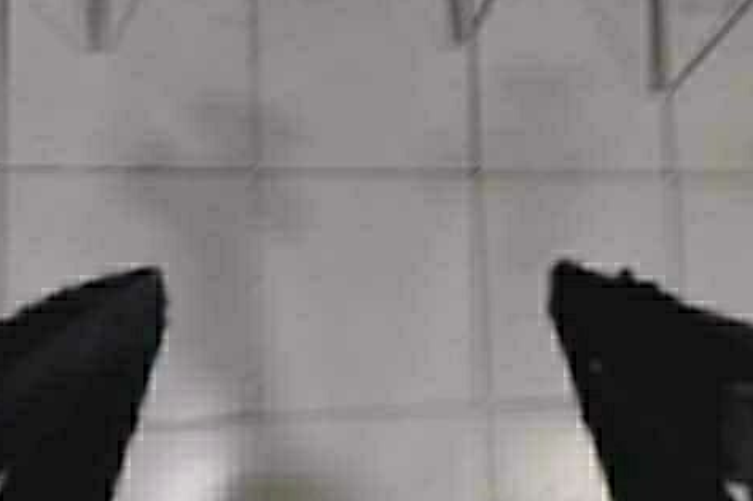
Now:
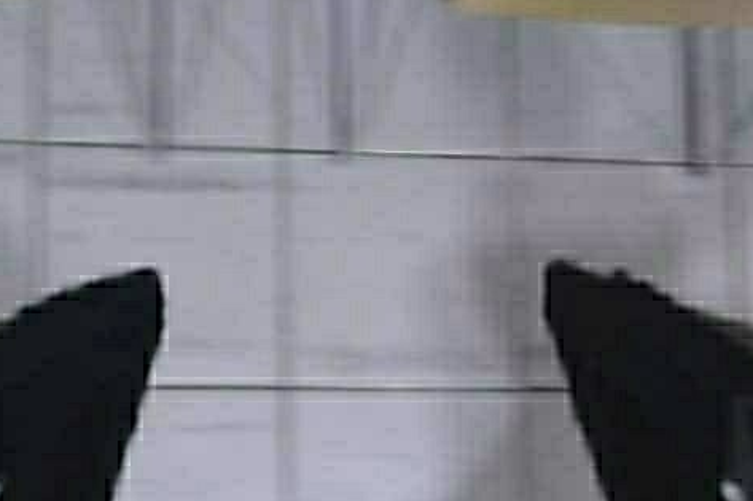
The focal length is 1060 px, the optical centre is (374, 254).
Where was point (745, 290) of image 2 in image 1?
[496, 156]
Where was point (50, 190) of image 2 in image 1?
out of view
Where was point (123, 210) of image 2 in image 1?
out of view
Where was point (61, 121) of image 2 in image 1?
out of view
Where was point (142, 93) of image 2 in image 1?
out of view
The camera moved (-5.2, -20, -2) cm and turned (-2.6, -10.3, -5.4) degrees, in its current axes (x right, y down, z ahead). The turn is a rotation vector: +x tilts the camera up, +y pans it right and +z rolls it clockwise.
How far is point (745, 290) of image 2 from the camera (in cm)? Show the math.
Match in image 1: (496, 156)
Lens distortion: small
Corrected for the turn = (496, 156) rotated by (2.6, 10.3, 5.4) degrees = (708, 124)
Disparity in y = 124 - 290 = -166 px
Pixels from centre = 124 - 254 = -130 px
Depth = (focal length * move down - pixels from centre * move ahead) / disparity = (1060 * (-20) - (-130) * (-2)) / (-166) = (-21200 - 260) / (-166) = -21460 / (-166) = 129.3 cm
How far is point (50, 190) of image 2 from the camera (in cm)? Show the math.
Match in image 1: out of view, so can't triangulate
Estimated depth ~ 119.8 cm
